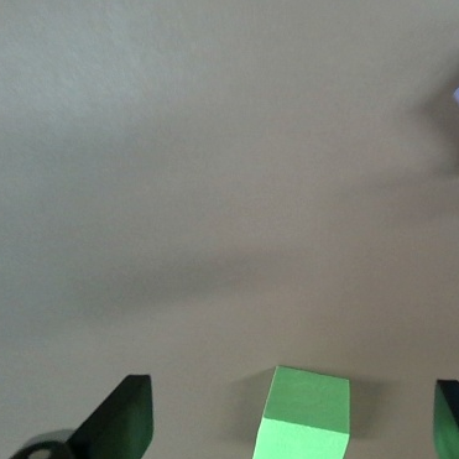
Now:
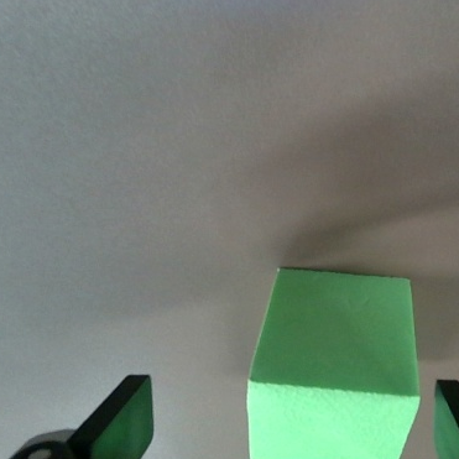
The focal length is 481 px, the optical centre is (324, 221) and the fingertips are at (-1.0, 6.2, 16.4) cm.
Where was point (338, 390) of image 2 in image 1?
[308, 427]
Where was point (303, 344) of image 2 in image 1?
[290, 404]
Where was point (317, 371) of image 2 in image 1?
[297, 417]
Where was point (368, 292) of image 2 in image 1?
[326, 383]
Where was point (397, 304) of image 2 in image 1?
[341, 391]
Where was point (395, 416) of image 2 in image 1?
[335, 447]
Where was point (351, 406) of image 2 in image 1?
[313, 438]
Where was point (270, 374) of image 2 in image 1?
[273, 414]
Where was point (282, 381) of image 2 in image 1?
[279, 419]
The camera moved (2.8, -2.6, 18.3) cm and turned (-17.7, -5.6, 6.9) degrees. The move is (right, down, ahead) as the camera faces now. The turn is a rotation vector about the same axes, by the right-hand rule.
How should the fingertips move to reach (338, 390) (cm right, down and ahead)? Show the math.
Same point in image 1: (308, 427)
Lens distortion: small
With the camera's turn undone = (308, 427) rotated by (17.7, 5.6, -6.9) degrees = (369, 265)
Shift in y = 265 - 390 = -125 px
Pixels from centre = 265 - 221 = 44 px
Depth = (focal length * move down - pixels from centre * move ahead) / shift = (481 * (-2.6) - 44 * 18.3) / (-125) = (-1250.6 - 805.2) / (-125) = -2055.8 / (-125) = 16.4 cm
Right of the camera = (x - centre x) * depth / focal length = (338 - 324) * 16.4 / 481 = 0.5 cm
Down from the camera = (y - centre y) * depth / focal length = (390 - 221) * 16.4 / 481 = 5.8 cm
Offset = (right, down, depth) - fingertips = (0.5, 5.8, 16.4) - (-1.0, 6.2, 16.4) = (1.5, -0.4, 0.0) cm
Is that point where the fingertips would close? yes
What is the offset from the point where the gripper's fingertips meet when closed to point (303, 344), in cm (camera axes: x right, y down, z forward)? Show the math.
Same point in image 1: (290, 404)
Lens distortion: small
With the camera's turn undone = (290, 404) rotated by (17.7, 5.6, -6.9) degrees = (350, 247)
Shift in y = 247 - 344 = -97 px
Pixels from centre = 247 - 221 = 26 px
Depth = (focal length * move down - pixels from centre * move ahead) / shift = (481 * (-2.6) - 26 * 18.3) / (-97) = (-1250.6 - 475.8) / (-97) = -1726.4 / (-97) = 17.8 cm
Right of the camera = (x - centre x) * depth / focal length = (303 - 324) * 17.8 / 481 = -0.8 cm
Down from the camera = (y - centre y) * depth / focal length = (344 - 221) * 17.8 / 481 = 4.6 cm
Offset = (right, down, depth) - fingertips = (-0.8, 4.6, 17.8) - (-1.0, 6.2, 16.4) = (0.2, -1.6, 1.4) cm
Is that point where the fingertips would close? no
